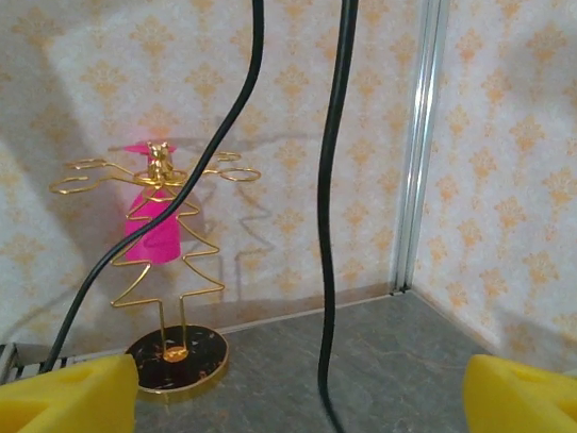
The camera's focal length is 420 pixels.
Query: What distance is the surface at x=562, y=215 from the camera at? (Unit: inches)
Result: Approximately 21.9 inches.
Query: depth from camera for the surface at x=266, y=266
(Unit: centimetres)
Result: Approximately 79.0 centimetres.
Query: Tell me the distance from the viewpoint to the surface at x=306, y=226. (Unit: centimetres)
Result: Approximately 79.0 centimetres.
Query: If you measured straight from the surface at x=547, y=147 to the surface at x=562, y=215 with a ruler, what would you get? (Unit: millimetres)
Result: Approximately 97 millimetres.
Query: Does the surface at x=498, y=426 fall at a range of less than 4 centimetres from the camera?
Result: No.
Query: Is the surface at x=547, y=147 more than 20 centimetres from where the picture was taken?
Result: Yes.
